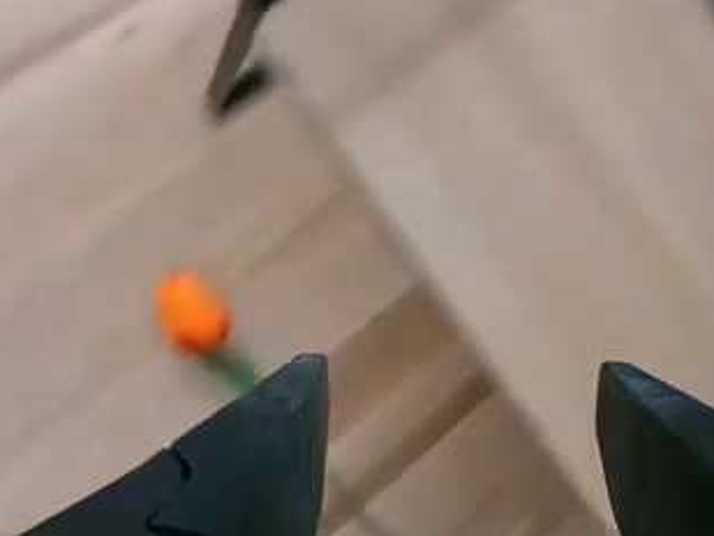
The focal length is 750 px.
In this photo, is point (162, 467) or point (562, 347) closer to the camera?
point (162, 467)

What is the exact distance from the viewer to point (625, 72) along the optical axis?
33.1cm

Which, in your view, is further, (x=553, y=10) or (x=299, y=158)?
(x=299, y=158)

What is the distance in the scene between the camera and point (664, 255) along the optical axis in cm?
33.8

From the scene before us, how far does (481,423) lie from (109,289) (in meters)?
0.239

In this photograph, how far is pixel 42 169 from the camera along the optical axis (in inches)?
16.08

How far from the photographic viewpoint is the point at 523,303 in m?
0.321

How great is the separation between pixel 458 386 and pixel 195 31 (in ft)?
0.865

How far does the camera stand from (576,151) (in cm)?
32.6

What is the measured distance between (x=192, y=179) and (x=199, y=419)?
0.136m

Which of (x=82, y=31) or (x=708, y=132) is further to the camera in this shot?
(x=82, y=31)

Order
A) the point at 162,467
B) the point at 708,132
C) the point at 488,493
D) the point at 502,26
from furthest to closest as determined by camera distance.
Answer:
the point at 488,493, the point at 708,132, the point at 502,26, the point at 162,467

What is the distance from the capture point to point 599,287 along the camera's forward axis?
33.0 centimetres

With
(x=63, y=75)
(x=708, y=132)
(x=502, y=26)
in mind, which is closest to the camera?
(x=502, y=26)

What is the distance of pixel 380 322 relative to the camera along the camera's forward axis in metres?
0.457

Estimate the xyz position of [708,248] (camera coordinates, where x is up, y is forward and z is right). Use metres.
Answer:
(0.009, 0.345, 0.167)

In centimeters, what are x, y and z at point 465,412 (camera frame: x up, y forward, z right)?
(-9.2, 47.2, 6.9)

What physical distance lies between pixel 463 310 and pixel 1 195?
0.254 metres

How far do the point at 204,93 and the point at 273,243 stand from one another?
0.306ft

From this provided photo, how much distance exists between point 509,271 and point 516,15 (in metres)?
0.110

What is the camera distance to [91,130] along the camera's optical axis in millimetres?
414

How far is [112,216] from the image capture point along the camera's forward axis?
41.7cm

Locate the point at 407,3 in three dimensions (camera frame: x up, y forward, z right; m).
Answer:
(0.108, 0.304, 0.021)
